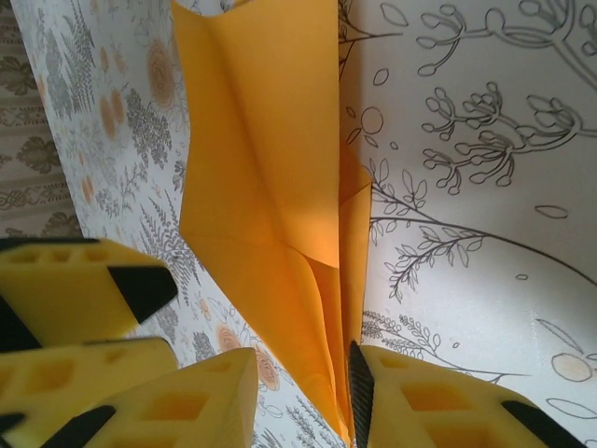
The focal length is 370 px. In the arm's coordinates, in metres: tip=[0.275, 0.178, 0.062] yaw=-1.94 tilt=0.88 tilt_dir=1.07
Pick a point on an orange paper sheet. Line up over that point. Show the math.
Orange paper sheet: pixel (276, 198)
Where the gripper would land: (419, 293)
Error right in the image ≈ -0.066 m
Error up in the image ≈ 0.023 m
Image right, in the arm's axes = (cos(yaw), sin(yaw)) = (cos(-1.94), sin(-1.94)) = (-0.361, -0.933)
Image up, in the arm's axes = (-sin(yaw), cos(yaw)) = (0.933, -0.361)
Move = error right · image right + error up · image up = -0.066 · (-0.361, -0.933) + 0.023 · (0.933, -0.361) = (0.045, 0.053) m
Target = tip + move = (0.275, 0.178) + (0.045, 0.053) = (0.320, 0.231) m
Distance to move = √(0.045² + 0.053²) = 0.070 m
Lined up to begin with (within 0.02 m)? 0.070 ≥ 0.02, so no
